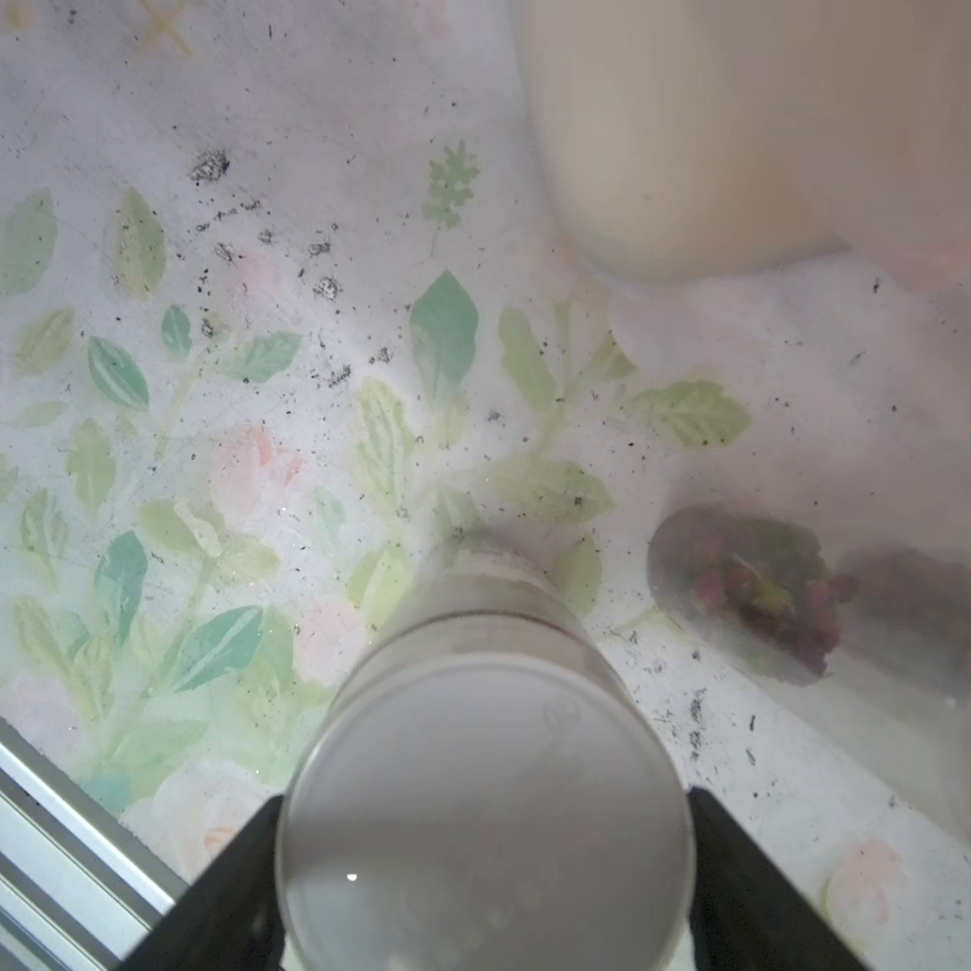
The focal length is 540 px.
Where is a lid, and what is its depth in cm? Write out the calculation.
Location: (485, 837)
Opposite edges: (284, 811), (688, 811)
Size in the image = 688 - 284 = 404 px
Actual size: about 6.2 cm
Distance = focal length * actual size / size in the image = 540 * 6.2 / 404 = 8.3 cm
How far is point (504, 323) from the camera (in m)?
0.240
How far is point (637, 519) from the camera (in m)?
0.245
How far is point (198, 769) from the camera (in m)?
0.254
